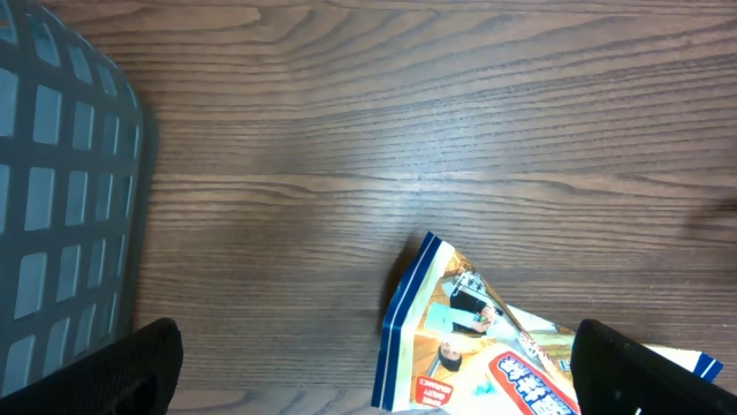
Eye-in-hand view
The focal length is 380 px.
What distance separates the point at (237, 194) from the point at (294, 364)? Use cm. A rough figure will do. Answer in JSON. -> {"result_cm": 14}
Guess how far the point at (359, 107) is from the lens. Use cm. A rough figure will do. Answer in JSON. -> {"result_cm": 28}
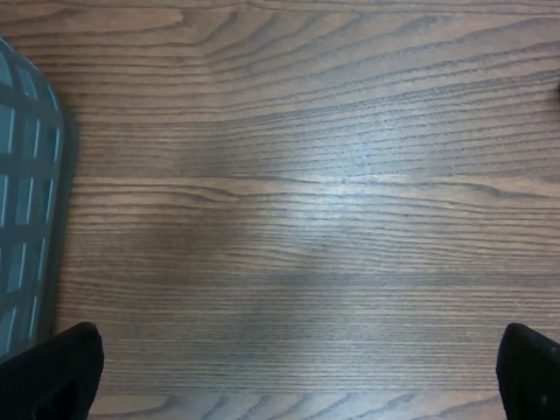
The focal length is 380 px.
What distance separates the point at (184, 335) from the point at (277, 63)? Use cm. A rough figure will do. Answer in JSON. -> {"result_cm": 21}
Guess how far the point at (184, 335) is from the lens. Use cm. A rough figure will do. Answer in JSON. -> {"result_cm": 28}
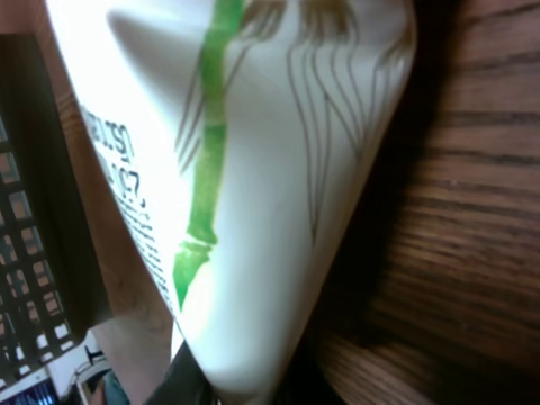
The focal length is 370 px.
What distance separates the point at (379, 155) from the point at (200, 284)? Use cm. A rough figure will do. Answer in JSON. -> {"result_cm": 4}
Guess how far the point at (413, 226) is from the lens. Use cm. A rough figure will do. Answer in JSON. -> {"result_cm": 8}
